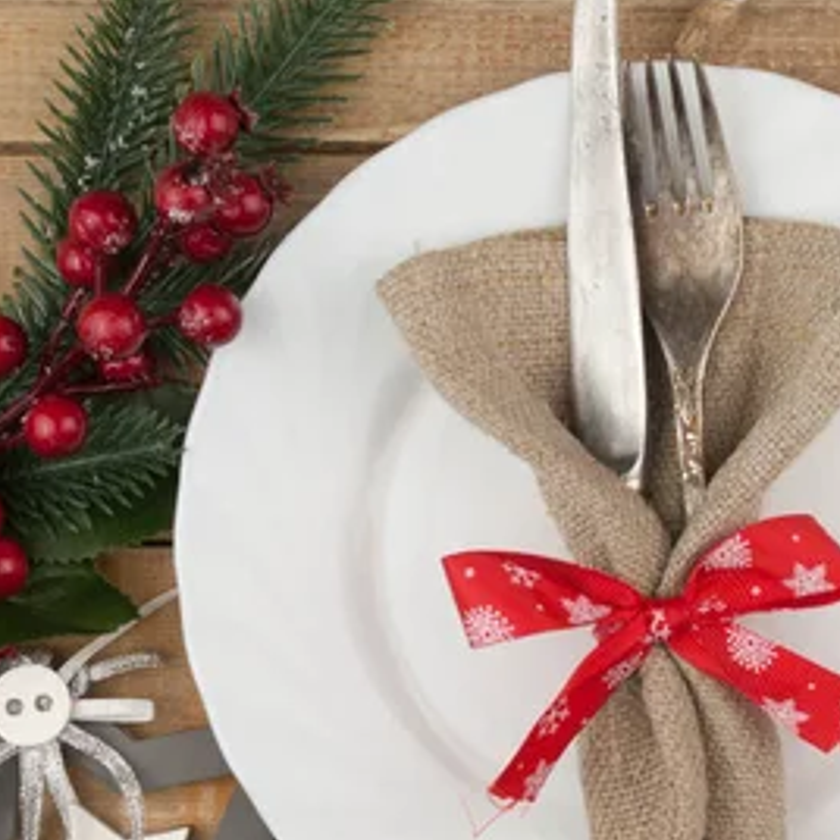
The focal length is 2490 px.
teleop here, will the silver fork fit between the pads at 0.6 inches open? No
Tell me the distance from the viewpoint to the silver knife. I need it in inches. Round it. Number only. 25
